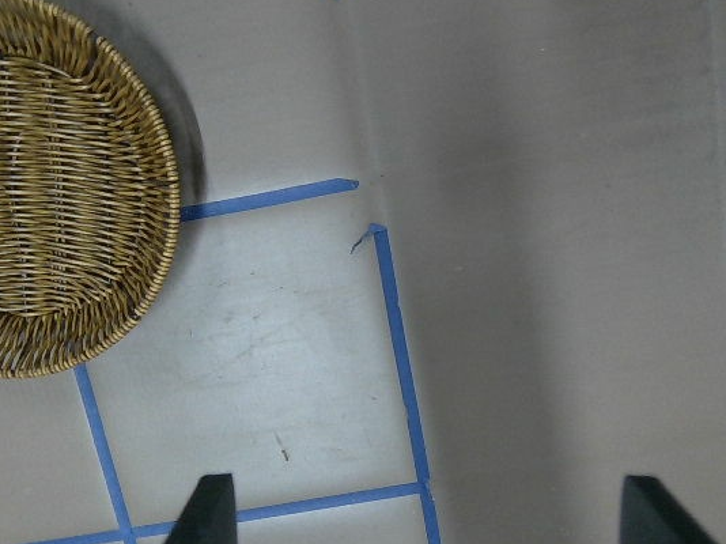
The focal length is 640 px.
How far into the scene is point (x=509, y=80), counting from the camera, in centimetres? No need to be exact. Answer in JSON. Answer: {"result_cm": 42}
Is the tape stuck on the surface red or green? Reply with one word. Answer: Blue
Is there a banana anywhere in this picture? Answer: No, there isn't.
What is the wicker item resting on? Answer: A pale surface marked with tape
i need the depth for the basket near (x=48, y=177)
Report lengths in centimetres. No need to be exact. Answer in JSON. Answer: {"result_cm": 44}
